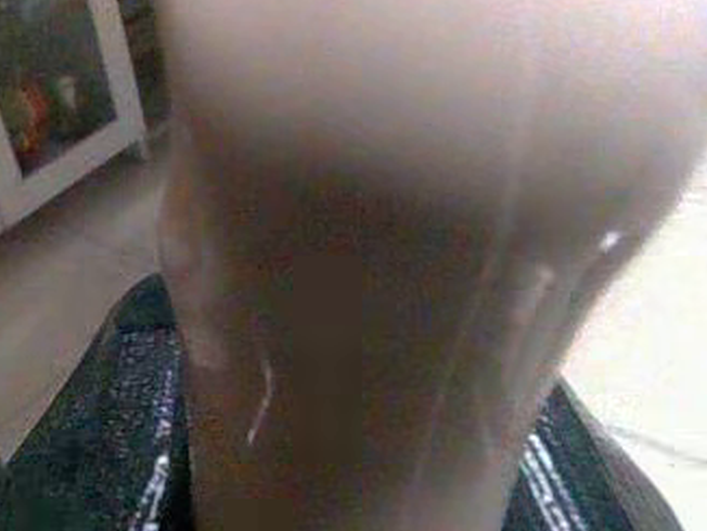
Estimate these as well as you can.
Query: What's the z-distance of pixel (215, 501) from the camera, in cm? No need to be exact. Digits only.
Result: 6
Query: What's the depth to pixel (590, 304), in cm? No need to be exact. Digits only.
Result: 6
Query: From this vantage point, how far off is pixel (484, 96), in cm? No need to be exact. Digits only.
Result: 5
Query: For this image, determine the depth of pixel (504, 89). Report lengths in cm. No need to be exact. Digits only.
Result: 5
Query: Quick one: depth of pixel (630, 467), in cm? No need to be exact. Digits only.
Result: 7
